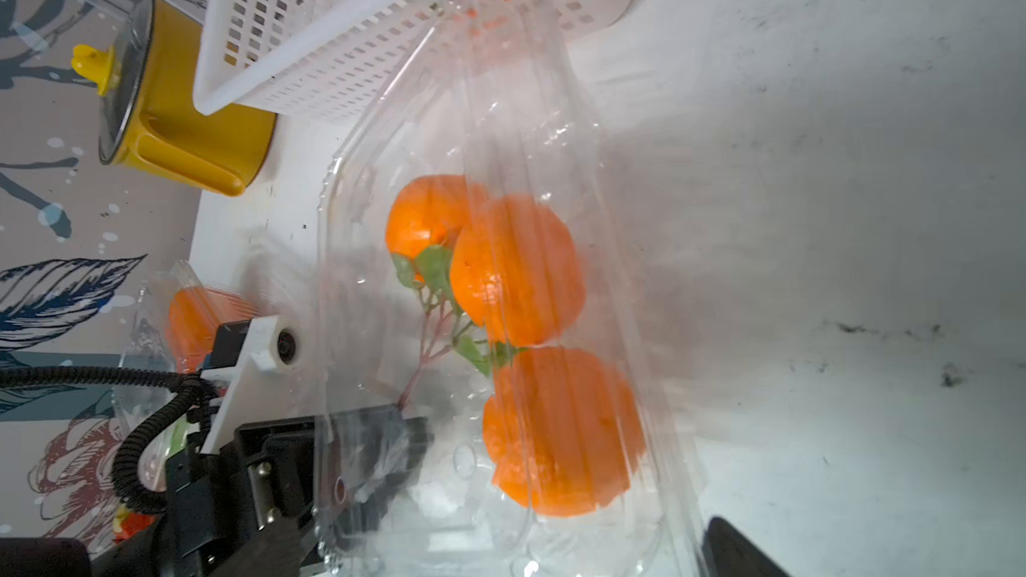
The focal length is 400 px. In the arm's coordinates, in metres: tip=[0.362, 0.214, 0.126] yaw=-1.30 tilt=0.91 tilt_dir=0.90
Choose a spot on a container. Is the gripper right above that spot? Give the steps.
Container: at (311, 30)
Going straight down, the gripper lands at: (649, 481)
Offset right in the image ≈ -0.116 m
Offset up in the image ≈ 0.202 m
Image right, in the arm's axes = (cos(yaw), sin(yaw)) = (cos(-1.30), sin(-1.30)) = (0.267, -0.964)
Image up, in the arm's axes = (-sin(yaw), cos(yaw)) = (0.964, 0.267)
Move = offset right × image right + offset up × image up = -0.116 × (0.267, -0.964) + 0.202 × (0.964, 0.267) = (0.164, 0.166) m
Goal = tip + move = (0.362, 0.214) + (0.164, 0.166) = (0.526, 0.380) m
Distance to move = √(0.164² + 0.166²) = 0.233 m
Lined up (within 0.02 m)? 0.233 ≥ 0.02, so no
